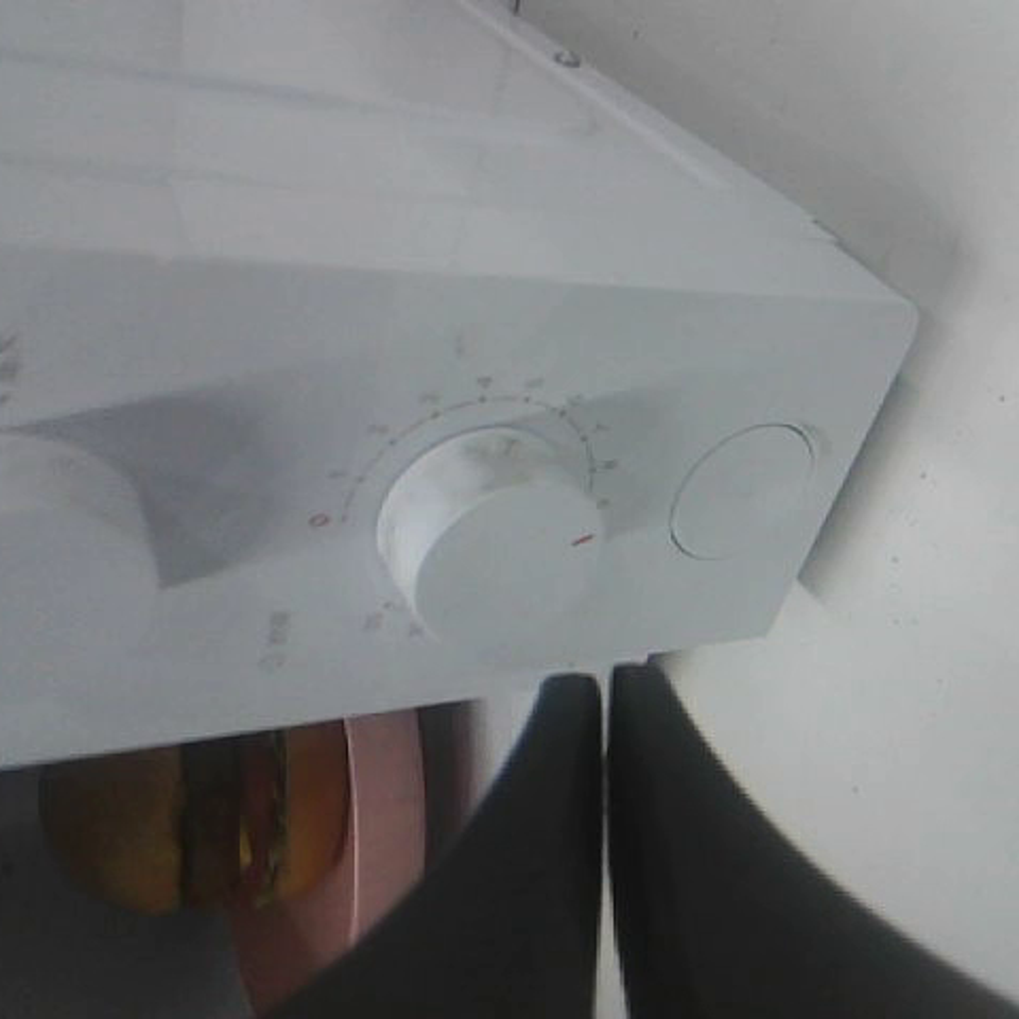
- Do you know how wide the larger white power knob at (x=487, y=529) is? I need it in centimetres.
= 3.4
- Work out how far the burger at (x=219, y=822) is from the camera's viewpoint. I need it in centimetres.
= 38.8
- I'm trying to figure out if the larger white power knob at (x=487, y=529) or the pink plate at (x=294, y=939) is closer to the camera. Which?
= larger white power knob
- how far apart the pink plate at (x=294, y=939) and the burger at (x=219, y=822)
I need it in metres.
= 0.076
